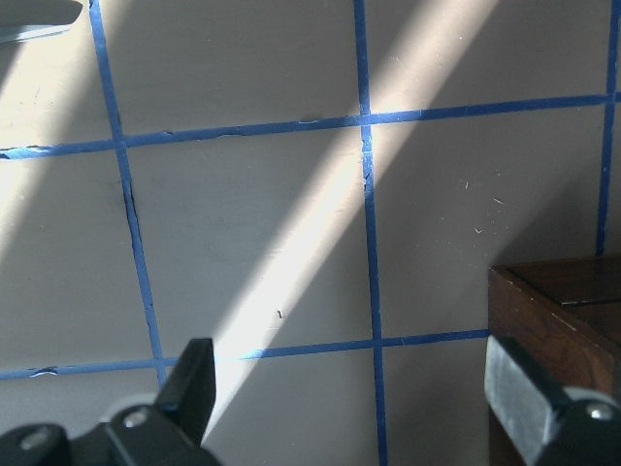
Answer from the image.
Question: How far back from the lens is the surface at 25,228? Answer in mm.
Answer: Roughly 456 millimetres

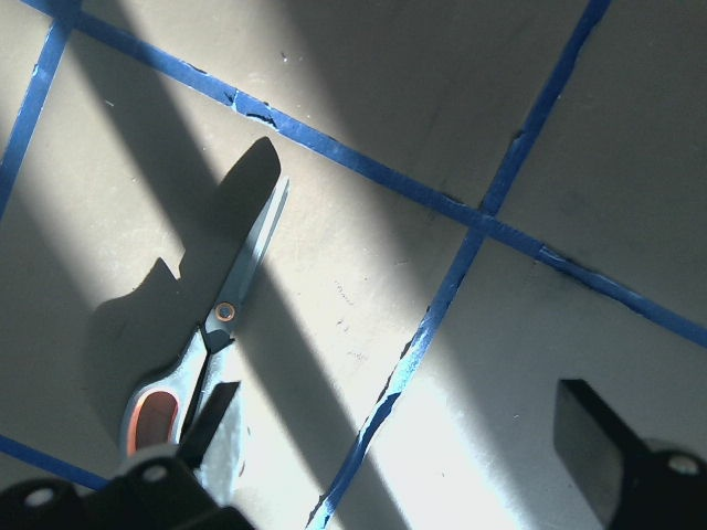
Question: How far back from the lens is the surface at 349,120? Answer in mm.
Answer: Roughly 272 millimetres

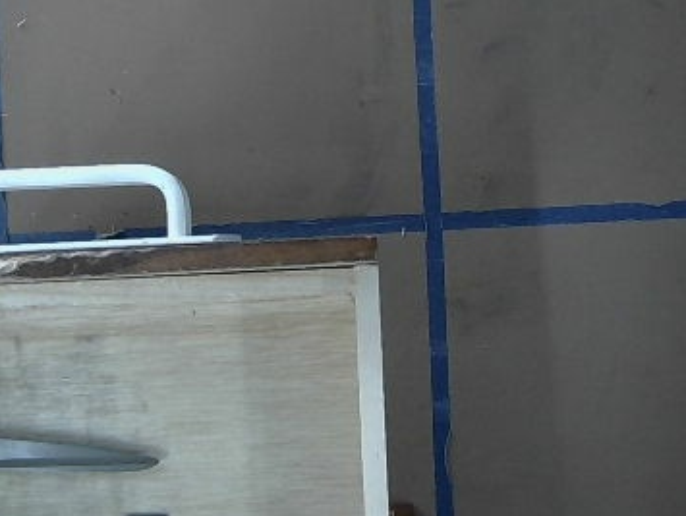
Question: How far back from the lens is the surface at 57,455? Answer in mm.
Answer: Roughly 394 millimetres

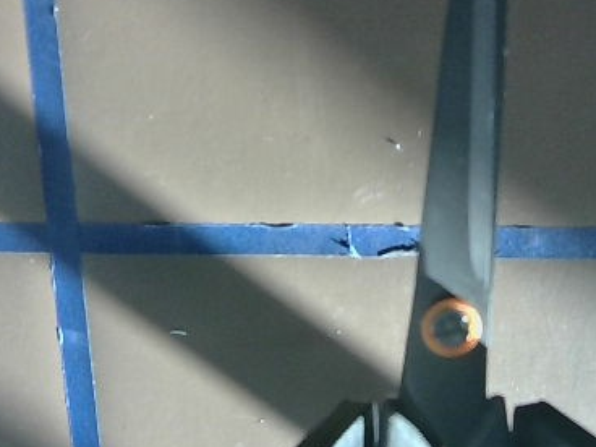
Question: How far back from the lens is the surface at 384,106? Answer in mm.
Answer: Roughly 227 millimetres

